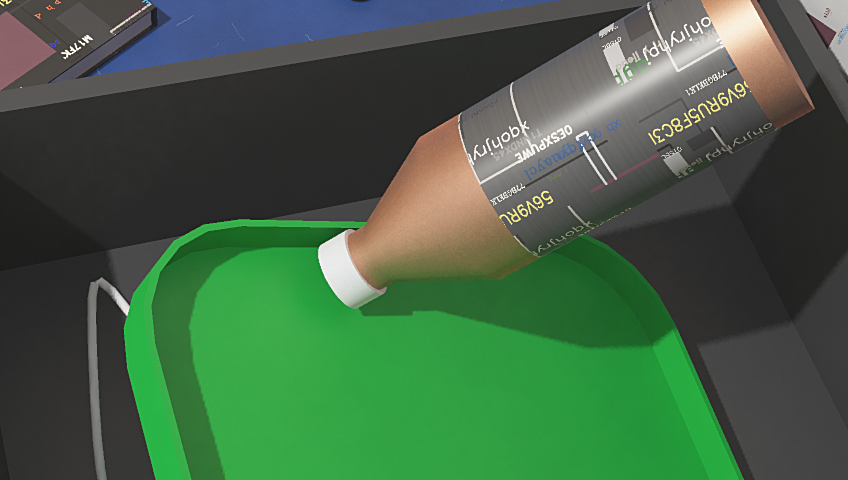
From this vantage point, how far off is the bottle at column 573, row 146? -> Close to 530 millimetres.
Does the point at column 526, row 0 appear closer to the camera than the point at column 304, row 402 in this picture? Write 1 for yes and 0 for no. -> 0
What depth does the camera see the point at column 524, row 107 at? -> Looks like 540 millimetres.
Give me the direct distance from the point at column 748, row 23 to the bottle at column 573, row 146. -> Straight line: 75 millimetres.
What is the distance between the camera and the point at column 748, row 23? -> Its depth is about 508 millimetres.
Is it the point at column 818, row 452 or the point at column 331, row 349 that's farther from the camera? -> The farther one is the point at column 818, row 452.
Tell me how far into the scene the point at column 578, row 30 sits, measured from the camera. -> It's about 665 millimetres away.
I'd like to know the distance between the point at column 818, row 452 and the point at column 524, row 107. -> About 254 millimetres apart.
